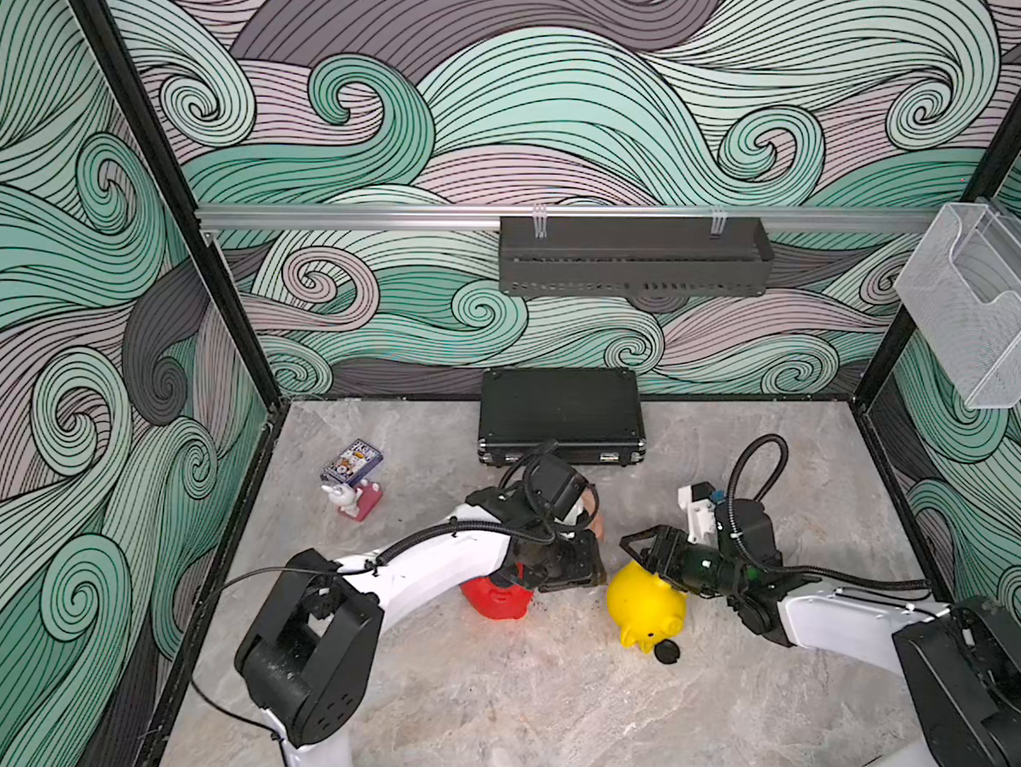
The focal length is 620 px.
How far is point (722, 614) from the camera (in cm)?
94.4
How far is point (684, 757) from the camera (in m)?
0.815
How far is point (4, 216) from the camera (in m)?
0.658
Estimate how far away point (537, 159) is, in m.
0.911
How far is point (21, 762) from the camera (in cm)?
67.5
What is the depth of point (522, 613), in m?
0.923
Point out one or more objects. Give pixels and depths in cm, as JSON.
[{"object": "clear plastic holder", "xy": [982, 305], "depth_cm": 81.3}, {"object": "black case", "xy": [595, 414], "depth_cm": 114.9}, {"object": "card box", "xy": [351, 464], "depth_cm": 110.8}, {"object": "white pink bunny toy", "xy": [356, 502], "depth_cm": 102.8}]
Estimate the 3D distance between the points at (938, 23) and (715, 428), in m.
0.668
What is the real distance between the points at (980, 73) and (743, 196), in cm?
32.3
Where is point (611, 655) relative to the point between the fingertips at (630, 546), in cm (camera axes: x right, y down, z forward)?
-2.8, 15.6, -0.7
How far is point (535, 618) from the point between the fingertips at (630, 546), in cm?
18.2
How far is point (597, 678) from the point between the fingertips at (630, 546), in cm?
19.2
